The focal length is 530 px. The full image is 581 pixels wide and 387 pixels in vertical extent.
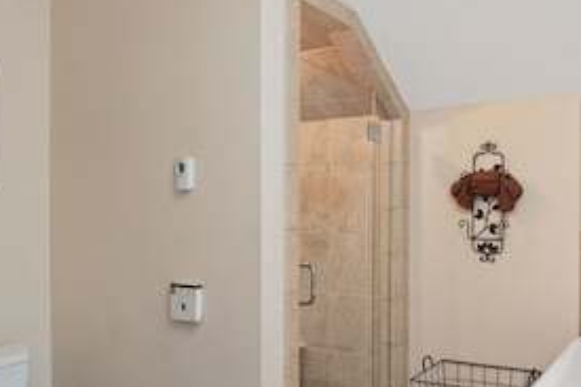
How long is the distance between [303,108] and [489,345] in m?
1.43

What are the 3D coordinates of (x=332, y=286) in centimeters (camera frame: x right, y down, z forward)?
(24, 48, 269)

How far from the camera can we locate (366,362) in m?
2.63

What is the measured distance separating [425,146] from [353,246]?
63 cm

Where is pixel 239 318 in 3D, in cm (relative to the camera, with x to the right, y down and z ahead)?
(-15, 43, 186)

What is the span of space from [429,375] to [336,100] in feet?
4.80

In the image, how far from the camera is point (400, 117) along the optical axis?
8.89 feet

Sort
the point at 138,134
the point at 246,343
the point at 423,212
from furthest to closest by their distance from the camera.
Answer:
the point at 423,212 → the point at 138,134 → the point at 246,343

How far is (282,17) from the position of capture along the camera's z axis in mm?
1959

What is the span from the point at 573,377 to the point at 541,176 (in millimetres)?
969

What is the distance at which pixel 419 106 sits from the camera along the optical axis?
2.68m

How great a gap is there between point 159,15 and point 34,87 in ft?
2.38

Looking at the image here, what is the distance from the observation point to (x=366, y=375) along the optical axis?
2614 mm

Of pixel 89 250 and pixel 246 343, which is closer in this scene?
pixel 246 343

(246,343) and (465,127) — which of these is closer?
(246,343)

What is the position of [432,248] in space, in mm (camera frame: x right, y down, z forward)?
(740, 284, 2616)

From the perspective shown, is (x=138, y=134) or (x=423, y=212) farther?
(x=423, y=212)

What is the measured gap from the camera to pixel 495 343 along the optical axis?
2.38 m

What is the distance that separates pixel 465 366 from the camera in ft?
8.08

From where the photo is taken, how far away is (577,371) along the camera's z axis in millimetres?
1756

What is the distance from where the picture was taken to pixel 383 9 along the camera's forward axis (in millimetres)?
2355

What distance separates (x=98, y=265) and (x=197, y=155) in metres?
0.70

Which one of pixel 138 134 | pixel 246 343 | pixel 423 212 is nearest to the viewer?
pixel 246 343
